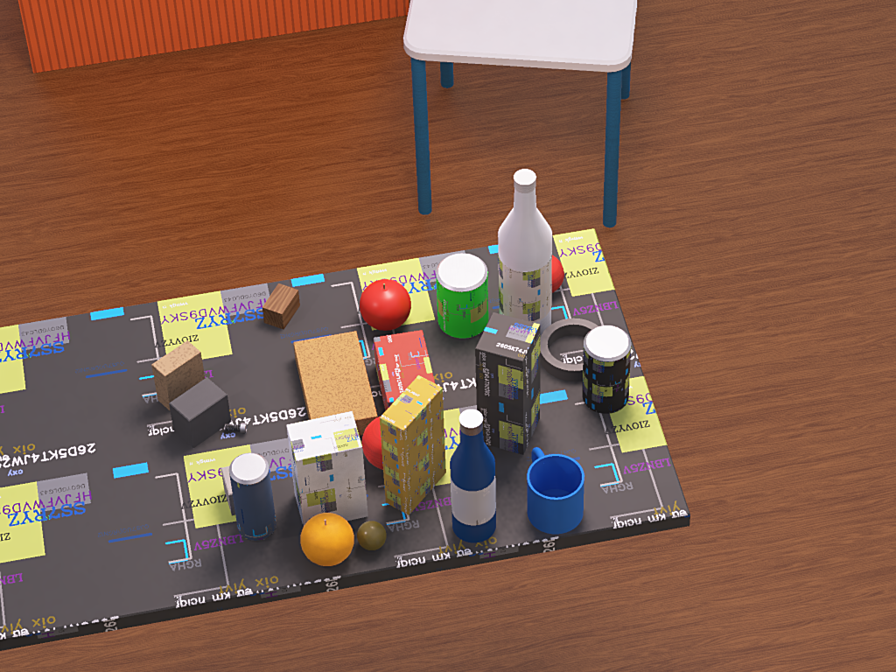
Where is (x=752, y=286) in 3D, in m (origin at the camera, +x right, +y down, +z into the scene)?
(0.608, -0.099, 4.889)

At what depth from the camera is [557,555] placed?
4470 mm

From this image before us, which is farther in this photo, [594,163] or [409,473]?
[594,163]

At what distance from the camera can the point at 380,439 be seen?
3.363 meters

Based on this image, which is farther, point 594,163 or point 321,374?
point 594,163

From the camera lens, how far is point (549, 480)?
3362 millimetres

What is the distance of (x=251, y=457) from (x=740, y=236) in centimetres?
195.2

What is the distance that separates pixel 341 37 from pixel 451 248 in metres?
0.685

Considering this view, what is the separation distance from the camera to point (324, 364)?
11.461 ft

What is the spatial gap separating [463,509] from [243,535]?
307 millimetres

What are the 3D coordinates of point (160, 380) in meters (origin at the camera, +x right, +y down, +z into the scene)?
(-0.405, 0.062, 3.451)

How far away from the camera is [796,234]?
196.04 inches

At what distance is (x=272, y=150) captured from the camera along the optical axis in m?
5.176

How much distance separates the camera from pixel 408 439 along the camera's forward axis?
3.244 meters

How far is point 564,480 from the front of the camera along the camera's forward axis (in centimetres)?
335.9

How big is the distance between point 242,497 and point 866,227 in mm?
2104

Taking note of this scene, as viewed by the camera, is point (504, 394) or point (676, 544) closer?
point (504, 394)
